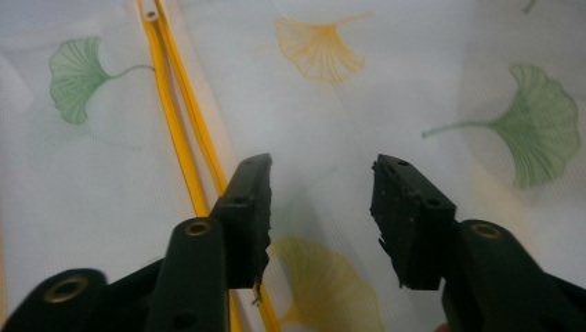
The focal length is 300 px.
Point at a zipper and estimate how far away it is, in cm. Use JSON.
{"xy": [169, 69], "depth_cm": 16.7}
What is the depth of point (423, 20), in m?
0.18
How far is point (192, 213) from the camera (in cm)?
14.2
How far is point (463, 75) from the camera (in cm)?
16.7
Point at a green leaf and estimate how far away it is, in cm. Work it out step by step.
Position in the image: (80, 75)
Edges: (51, 80), (105, 80)
Apparent size = 105 - 51 = 54 px
Actual size ≈ 3.0 cm
Depth = focal length · actual size / apparent size = 300 · 3.0 / 54 = 16.7 cm
